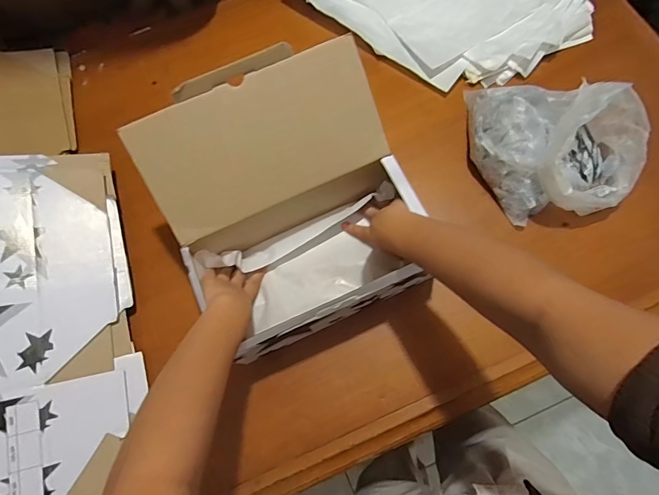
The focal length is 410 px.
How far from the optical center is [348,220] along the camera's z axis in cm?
59.1

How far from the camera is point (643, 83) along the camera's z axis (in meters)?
0.674

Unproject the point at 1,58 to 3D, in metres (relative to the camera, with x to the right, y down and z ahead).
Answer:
(-0.532, -0.306, 0.659)

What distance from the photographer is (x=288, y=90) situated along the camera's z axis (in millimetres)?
465

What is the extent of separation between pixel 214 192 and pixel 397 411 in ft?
1.152

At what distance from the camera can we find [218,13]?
701 millimetres

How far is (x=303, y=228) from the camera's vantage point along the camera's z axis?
1.880 ft

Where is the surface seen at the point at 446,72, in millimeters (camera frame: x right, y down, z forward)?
(183, -274, 636)

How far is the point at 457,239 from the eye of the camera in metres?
0.349

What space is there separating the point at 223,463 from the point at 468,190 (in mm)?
493

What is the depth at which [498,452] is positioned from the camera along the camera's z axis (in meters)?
0.566

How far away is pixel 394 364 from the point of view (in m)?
0.523

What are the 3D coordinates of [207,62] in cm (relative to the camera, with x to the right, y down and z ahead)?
(-20.5, -31.0, 68.2)

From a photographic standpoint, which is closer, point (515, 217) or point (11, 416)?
point (11, 416)

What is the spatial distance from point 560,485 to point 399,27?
2.321ft

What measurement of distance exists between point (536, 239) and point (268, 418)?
0.432 meters

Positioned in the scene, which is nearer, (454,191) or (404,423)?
(404,423)

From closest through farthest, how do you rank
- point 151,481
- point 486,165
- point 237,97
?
1. point 151,481
2. point 237,97
3. point 486,165

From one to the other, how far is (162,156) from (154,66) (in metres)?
0.329

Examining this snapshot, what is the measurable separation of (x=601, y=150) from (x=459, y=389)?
15.75 inches

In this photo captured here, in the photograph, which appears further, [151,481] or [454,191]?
[454,191]

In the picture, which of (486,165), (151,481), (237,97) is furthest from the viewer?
(486,165)

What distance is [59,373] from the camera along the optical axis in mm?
495
